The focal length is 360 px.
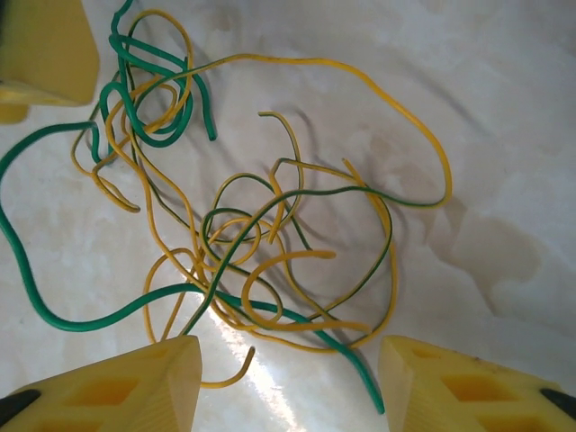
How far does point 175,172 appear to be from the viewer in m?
0.165

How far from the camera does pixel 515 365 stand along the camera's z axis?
12.2cm

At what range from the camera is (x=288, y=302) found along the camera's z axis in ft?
0.478

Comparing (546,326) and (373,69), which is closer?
(546,326)

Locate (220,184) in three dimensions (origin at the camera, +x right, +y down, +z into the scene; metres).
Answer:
(-0.030, -0.016, 0.158)

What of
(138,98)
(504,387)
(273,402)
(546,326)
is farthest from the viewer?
(138,98)

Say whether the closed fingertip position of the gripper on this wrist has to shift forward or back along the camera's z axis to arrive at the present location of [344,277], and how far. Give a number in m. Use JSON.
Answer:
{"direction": "forward", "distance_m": 0.047}

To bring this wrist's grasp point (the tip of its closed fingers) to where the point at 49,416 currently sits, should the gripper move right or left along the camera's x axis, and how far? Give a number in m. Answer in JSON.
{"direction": "left", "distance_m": 0.041}

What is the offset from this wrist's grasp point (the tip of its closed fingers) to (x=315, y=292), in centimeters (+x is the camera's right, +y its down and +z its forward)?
(1.0, -0.6, 5.0)

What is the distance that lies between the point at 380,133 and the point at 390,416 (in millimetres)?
100

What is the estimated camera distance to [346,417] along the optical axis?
0.136 m

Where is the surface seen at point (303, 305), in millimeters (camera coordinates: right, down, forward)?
(6, 35, 144)

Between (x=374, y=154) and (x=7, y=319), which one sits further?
(x=7, y=319)

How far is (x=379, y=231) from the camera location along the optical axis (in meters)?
0.138

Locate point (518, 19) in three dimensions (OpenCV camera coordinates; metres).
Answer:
(0.086, -0.075, 0.131)

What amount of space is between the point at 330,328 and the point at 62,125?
0.168 m

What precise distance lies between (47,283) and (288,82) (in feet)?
0.516

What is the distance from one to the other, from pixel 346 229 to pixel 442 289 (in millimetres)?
42

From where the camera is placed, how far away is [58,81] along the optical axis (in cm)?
7.5

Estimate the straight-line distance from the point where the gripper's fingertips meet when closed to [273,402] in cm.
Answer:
6.5

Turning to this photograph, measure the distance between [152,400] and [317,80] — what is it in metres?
0.131

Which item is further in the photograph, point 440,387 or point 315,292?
point 315,292

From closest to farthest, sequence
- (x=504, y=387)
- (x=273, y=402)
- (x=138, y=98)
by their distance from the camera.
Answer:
1. (x=504, y=387)
2. (x=273, y=402)
3. (x=138, y=98)

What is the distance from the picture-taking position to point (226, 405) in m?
0.149

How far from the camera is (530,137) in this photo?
0.127m

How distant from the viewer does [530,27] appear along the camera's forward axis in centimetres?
13.0

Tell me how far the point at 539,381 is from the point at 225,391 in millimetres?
119
